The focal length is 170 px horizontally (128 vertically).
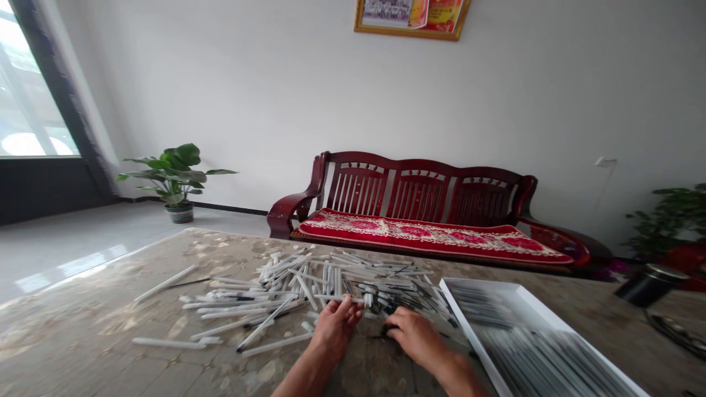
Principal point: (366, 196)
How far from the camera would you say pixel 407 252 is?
2.823ft

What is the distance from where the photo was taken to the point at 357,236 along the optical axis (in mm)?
965

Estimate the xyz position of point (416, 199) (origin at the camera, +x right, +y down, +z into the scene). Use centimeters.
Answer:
(40.8, 3.1, 141.2)

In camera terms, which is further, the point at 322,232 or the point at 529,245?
the point at 529,245

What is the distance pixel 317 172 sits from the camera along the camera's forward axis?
1.346m

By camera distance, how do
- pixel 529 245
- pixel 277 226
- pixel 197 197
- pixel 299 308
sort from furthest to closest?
pixel 197 197
pixel 529 245
pixel 277 226
pixel 299 308

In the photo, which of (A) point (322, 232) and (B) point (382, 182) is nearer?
(A) point (322, 232)

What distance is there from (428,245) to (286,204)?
832 millimetres

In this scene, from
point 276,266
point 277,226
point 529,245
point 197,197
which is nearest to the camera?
point 276,266

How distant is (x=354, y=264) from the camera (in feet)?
1.865

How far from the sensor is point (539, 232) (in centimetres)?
123.0

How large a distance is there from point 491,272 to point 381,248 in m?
0.452

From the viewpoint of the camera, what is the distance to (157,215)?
4.754 ft

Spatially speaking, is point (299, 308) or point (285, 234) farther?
point (285, 234)

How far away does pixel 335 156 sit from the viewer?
1.392 m

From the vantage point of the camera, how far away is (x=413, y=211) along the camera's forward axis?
143.0cm

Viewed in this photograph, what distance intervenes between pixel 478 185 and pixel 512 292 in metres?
1.134

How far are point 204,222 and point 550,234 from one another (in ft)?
8.957

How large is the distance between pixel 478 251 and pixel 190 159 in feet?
7.250

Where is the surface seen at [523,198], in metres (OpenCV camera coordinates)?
(1.229, 0.026, 1.363)

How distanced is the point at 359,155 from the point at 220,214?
1661 mm

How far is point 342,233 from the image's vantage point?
971 mm

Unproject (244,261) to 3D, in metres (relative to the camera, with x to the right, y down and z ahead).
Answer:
(-0.376, 0.268, 0.534)
